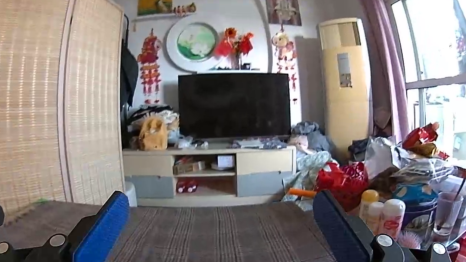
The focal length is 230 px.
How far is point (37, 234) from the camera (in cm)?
44.5
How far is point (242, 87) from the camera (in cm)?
215.2
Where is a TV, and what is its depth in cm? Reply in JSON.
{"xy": [226, 104], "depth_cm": 213.6}
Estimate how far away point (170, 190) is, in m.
1.764
